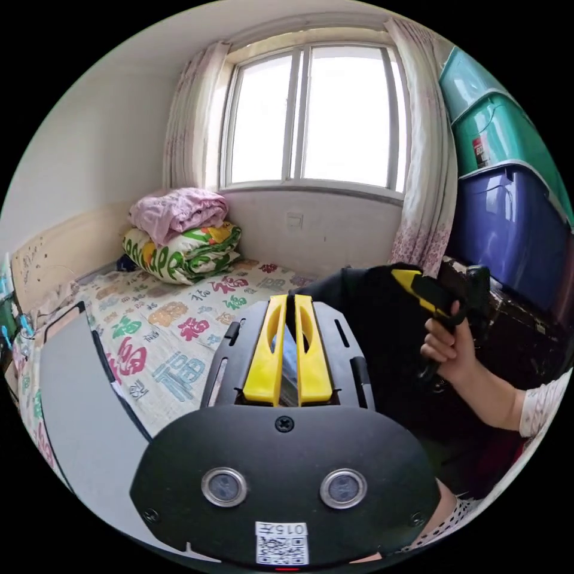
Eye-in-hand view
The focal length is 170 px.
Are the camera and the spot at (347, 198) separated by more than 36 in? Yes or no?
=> yes
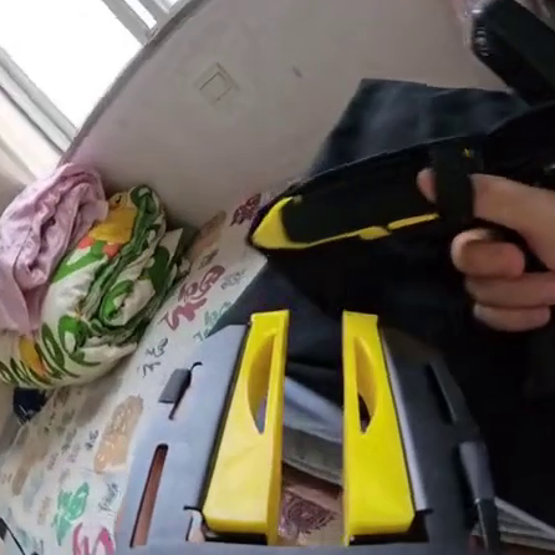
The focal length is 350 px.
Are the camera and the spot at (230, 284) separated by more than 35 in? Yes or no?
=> yes
